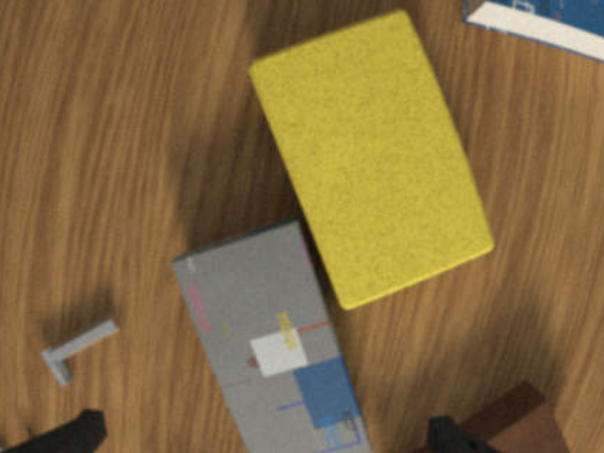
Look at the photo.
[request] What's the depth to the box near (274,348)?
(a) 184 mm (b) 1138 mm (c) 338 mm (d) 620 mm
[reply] a
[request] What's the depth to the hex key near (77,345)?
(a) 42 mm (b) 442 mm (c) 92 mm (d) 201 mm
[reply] d
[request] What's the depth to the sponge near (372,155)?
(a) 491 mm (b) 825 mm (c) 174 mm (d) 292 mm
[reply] c
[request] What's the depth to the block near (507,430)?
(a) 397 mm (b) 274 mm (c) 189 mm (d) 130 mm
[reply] c
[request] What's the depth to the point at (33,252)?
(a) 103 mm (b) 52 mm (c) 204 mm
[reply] c
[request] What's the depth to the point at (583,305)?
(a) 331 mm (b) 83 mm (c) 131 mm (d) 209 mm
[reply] d
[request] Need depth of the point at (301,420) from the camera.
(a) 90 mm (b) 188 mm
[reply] b
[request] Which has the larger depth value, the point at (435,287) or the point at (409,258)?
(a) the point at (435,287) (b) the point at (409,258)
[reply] a
